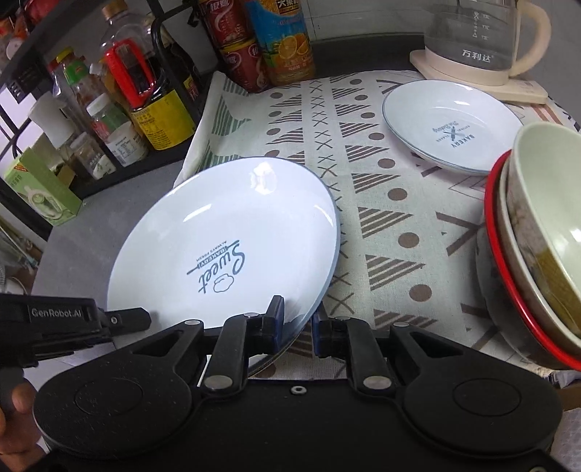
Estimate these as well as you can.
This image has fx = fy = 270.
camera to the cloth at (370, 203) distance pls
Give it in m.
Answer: Around 0.211 metres.
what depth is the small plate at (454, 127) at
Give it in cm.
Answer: Around 23.9 centimetres.
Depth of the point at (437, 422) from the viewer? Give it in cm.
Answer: Around 4.0 centimetres.
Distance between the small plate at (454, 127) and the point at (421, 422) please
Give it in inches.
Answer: Around 11.6 inches.
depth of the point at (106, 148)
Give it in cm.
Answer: Around 34.1 centimetres.
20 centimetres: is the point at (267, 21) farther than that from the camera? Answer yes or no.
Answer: Yes.
